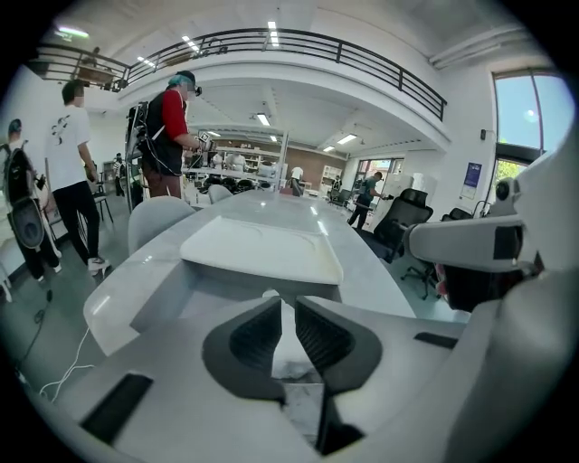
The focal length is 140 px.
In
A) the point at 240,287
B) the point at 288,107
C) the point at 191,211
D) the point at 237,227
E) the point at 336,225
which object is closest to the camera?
the point at 240,287

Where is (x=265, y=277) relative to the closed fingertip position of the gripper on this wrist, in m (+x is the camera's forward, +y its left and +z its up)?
(0.075, 0.042, -0.012)

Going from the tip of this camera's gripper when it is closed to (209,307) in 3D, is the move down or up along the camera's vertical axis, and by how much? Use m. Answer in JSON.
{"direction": "down", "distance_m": 0.061}

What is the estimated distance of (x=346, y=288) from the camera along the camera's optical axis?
10.59 inches

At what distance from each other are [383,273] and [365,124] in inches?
152.31

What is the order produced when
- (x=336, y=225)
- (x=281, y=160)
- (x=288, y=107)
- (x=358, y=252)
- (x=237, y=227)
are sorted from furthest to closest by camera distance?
(x=288, y=107) > (x=281, y=160) > (x=336, y=225) > (x=358, y=252) > (x=237, y=227)

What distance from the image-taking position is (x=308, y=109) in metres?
2.591

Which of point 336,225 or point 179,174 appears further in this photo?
point 179,174

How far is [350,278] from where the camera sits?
0.300 meters

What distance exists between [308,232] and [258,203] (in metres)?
0.541

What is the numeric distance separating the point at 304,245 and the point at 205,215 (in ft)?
1.418

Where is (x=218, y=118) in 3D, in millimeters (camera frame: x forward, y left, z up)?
(3169, 2164, 3455)

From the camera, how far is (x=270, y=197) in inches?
37.87

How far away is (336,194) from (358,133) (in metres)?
2.201

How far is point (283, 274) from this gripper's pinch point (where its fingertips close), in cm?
7.2

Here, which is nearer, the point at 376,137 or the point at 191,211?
the point at 191,211

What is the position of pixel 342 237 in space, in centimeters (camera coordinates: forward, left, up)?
(51.8, -20.8, -2.5)

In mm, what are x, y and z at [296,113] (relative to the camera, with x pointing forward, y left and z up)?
(2862, -172, 3026)

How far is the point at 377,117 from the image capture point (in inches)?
80.71

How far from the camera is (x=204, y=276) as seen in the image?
7.76 inches

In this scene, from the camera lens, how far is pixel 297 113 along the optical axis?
9.368ft

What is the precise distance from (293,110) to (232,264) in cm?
400.5

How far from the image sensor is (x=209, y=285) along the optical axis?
201 millimetres

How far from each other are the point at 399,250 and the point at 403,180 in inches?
106.80

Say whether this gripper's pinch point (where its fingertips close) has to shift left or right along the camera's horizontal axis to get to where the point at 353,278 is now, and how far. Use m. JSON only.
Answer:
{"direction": "right", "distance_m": 0.145}

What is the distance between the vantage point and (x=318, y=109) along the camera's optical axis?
2504 millimetres

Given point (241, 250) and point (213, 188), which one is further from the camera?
point (213, 188)
